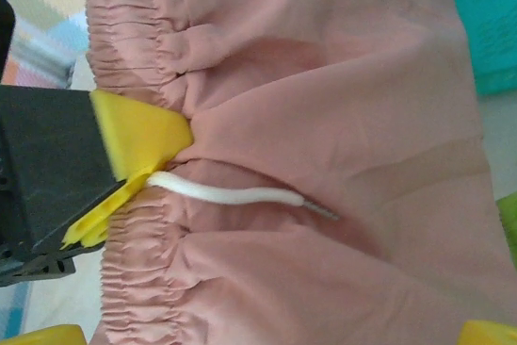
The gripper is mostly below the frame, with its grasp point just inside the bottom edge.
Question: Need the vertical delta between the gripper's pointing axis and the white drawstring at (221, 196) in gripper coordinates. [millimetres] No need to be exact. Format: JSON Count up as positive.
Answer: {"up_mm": 17}

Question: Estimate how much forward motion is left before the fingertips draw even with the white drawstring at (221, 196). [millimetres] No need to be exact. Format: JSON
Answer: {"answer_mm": 49}

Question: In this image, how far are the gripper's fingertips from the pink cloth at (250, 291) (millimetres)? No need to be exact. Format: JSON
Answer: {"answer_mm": 32}

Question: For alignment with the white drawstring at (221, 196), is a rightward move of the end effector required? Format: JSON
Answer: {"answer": false}

